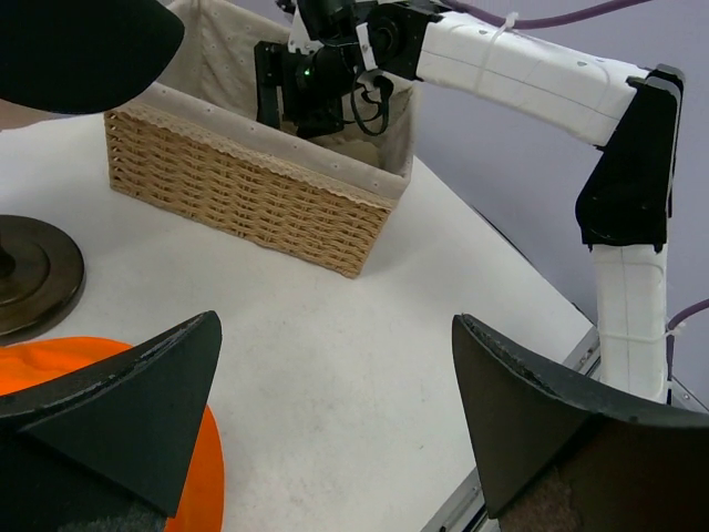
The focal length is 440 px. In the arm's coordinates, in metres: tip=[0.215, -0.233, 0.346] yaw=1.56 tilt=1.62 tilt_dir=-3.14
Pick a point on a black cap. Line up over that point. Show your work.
Black cap: at (74, 55)
Where the gripper would land: (221, 527)
Gap right in the image ≈ -0.143 m
Gap up in the image ≈ 0.142 m
Image right, in the arm's axes = (cos(yaw), sin(yaw)) = (cos(1.56), sin(1.56)) = (0.011, 1.000)
Image up, in the arm's axes = (-sin(yaw), cos(yaw)) = (-1.000, 0.011)
Move = gap right * image right + gap up * image up = -0.143 * (0.011, 1.000) + 0.142 * (-1.000, 0.011) = (-0.144, -0.141) m
Target = tip + move = (0.215, -0.233) + (-0.144, -0.141) = (0.071, -0.374) m
Length of the move = sqrt((-0.144)^2 + (-0.141)^2) = 0.202 m
Lined up before the move (within 0.02 m)? 0.202 >= 0.02, so no
